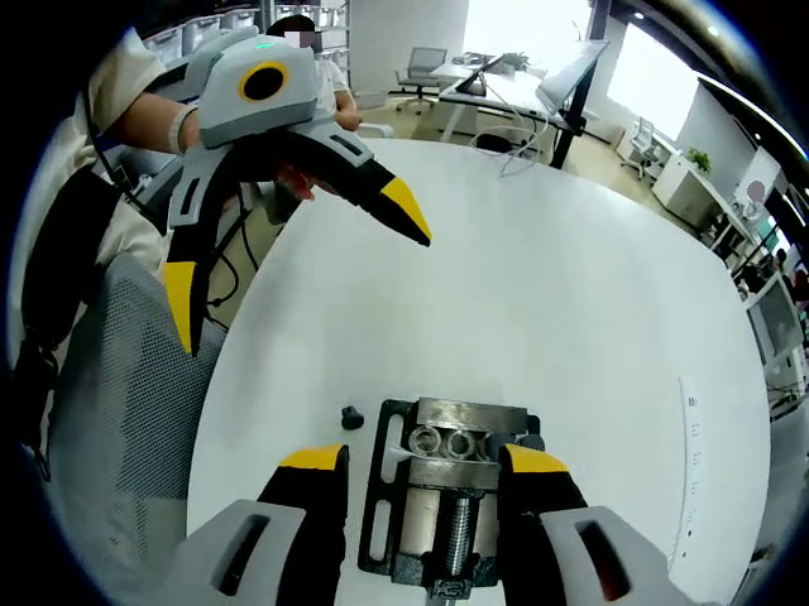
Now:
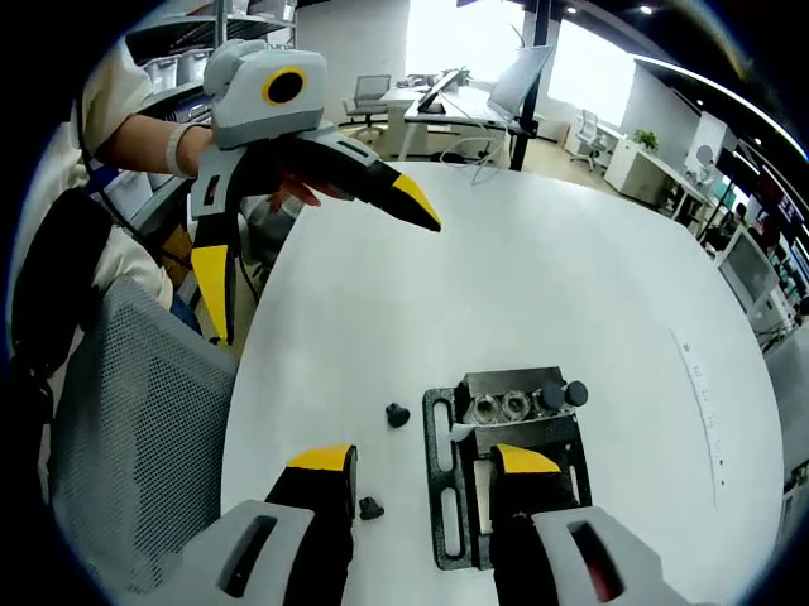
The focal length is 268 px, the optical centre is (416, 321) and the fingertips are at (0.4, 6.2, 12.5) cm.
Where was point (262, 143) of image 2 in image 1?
[249, 138]
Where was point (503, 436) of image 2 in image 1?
[442, 470]
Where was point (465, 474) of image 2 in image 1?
[399, 494]
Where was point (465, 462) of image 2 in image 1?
[402, 483]
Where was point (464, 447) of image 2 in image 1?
[405, 467]
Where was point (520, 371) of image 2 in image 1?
[478, 406]
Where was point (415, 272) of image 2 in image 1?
[410, 270]
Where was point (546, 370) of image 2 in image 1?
[509, 410]
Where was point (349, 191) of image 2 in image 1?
[339, 190]
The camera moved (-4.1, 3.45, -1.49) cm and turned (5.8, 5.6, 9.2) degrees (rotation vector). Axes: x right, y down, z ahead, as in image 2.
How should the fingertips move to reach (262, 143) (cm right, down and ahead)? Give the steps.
Match in image 1: (249, 138)
Lens distortion: too large to triangulate
Depth ≈ 13.1 cm
Right of the camera ≈ -10.6 cm
Down from the camera ≈ -12.3 cm
Offset = (right, down, depth) - fingertips = (-10.6, -12.3, 13.1) - (0.4, 6.2, 12.5) = (-11.0, -18.5, 0.6) cm
If I closed now, would that point be between the fingertips? no
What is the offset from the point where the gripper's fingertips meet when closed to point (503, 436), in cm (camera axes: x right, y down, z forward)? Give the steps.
Match in image 1: (442, 470)
Lens distortion: too large to triangulate
Depth ≈ 15.9 cm
Right of the camera ≈ 5.7 cm
Down from the camera ≈ 7.6 cm
Offset = (right, down, depth) - fingertips = (5.7, 7.6, 15.9) - (0.4, 6.2, 12.5) = (5.3, 1.4, 3.4) cm
If I closed now, would that point be between the fingertips? no
